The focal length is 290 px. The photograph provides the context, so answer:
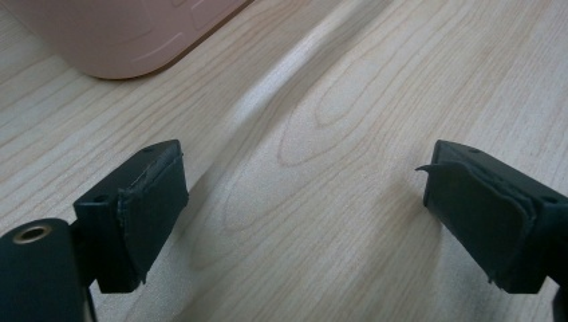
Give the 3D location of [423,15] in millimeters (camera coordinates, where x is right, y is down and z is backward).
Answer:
(66, -69, -137)

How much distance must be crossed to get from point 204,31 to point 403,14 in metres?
0.093

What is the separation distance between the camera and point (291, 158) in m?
0.107

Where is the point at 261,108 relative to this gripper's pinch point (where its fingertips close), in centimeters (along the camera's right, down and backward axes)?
(-1.8, -2.9, -0.3)

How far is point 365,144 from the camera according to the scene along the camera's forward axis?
110 millimetres

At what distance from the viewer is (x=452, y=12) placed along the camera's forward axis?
5.43 inches

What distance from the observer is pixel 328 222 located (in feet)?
0.322

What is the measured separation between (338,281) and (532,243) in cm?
5.1

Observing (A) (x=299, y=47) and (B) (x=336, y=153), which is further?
(A) (x=299, y=47)

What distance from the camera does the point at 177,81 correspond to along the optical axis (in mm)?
122

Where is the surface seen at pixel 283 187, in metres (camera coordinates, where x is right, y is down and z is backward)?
(0.000, 0.009, -0.103)

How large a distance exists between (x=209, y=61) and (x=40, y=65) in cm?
7.4

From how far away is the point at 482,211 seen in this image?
6.9cm

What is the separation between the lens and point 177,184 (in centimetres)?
8.6

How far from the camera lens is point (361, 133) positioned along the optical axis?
0.111m

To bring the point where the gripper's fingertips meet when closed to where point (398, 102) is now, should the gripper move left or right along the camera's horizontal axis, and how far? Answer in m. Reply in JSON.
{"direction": "right", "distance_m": 0.037}

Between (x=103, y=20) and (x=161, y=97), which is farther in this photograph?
(x=161, y=97)

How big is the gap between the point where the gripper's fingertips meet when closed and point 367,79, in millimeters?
49

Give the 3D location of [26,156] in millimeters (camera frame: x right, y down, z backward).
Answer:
(-97, -2, -109)

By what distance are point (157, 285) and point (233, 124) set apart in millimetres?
61

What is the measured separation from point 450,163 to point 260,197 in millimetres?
60

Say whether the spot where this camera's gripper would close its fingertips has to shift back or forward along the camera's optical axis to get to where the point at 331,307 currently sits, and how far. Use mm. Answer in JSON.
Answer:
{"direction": "back", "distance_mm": 25}

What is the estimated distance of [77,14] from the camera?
0.291 feet

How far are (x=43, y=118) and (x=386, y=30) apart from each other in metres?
0.151
